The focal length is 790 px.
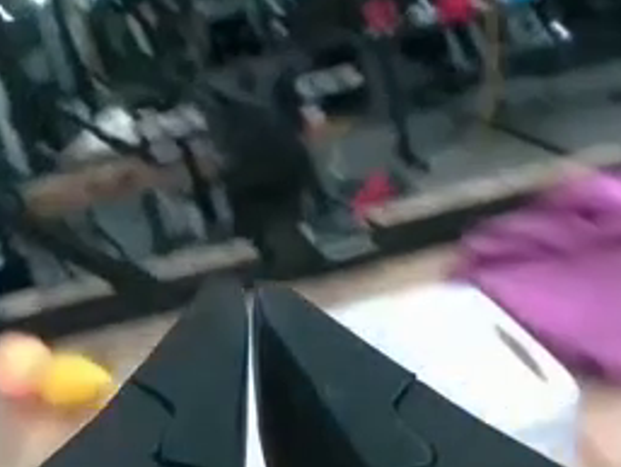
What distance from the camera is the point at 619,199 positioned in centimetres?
67.8

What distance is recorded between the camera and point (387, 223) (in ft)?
2.734

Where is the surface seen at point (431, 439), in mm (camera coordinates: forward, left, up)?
(69, -10, -17)

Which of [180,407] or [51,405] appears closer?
[180,407]

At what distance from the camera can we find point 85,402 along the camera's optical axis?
61.1 cm

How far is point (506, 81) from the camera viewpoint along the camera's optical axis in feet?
14.483

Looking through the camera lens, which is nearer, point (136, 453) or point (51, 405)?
point (136, 453)

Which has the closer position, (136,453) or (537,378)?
(136,453)

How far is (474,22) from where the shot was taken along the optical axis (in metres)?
4.328

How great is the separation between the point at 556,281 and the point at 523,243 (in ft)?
0.259

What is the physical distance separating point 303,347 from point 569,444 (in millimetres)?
278

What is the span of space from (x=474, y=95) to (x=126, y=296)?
388.1cm

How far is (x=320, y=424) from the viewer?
3.12 inches

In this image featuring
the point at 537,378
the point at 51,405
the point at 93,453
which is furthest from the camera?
the point at 51,405

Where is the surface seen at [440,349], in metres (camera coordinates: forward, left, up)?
(0.471, -0.072, -0.065)

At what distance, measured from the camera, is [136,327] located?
76.3cm

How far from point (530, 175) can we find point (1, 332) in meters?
0.598

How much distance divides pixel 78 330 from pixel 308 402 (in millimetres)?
742

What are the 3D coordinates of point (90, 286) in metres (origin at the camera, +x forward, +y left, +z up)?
(0.871, 0.249, -0.060)

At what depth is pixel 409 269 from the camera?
75.2cm

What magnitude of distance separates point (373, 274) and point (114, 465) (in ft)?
2.323

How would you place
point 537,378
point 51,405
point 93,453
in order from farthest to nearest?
point 51,405 > point 537,378 > point 93,453

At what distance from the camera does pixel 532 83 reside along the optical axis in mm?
4423
